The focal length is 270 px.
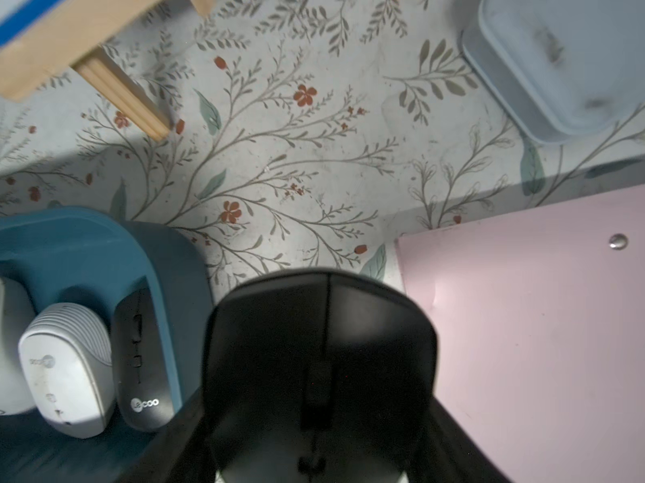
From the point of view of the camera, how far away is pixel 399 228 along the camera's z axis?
0.18 metres

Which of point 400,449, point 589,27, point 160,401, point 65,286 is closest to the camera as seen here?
point 400,449

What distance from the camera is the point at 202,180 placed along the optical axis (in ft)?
0.64

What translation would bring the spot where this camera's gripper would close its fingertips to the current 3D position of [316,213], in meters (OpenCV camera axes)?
(-0.003, -0.067, 0.090)

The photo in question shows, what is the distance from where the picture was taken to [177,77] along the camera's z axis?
0.19m

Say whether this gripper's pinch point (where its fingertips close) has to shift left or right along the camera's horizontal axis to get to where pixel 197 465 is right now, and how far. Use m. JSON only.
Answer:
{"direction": "left", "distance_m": 0.027}

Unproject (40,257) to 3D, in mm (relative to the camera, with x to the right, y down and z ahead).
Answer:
(-231, 12, 214)

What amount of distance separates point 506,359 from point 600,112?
13.1 centimetres

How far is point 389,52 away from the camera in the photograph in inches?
6.75

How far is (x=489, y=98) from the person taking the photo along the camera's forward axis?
0.548 ft

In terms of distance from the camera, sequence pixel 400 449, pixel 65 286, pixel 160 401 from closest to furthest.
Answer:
pixel 400 449, pixel 160 401, pixel 65 286

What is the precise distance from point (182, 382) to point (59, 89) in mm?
231

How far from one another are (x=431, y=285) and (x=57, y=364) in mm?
258

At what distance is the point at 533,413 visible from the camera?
6.61 inches

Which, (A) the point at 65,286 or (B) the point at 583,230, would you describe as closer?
(B) the point at 583,230

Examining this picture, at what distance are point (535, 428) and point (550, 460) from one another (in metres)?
0.02

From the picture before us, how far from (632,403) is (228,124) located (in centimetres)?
29.4

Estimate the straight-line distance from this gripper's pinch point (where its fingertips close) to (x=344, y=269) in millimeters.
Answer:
98

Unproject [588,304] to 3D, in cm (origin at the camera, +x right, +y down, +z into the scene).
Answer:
(14.8, 3.2, 15.5)

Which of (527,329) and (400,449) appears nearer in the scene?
(400,449)

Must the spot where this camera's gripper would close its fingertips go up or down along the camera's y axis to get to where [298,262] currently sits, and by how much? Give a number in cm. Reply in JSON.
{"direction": "up", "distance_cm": 3.6}

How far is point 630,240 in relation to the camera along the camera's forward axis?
148mm

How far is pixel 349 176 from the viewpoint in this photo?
0.595 ft

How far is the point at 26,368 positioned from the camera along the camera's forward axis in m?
0.19

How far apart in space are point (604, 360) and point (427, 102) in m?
0.17

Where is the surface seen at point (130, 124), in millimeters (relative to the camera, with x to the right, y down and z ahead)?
(-144, -82, 198)

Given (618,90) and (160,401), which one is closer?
(618,90)
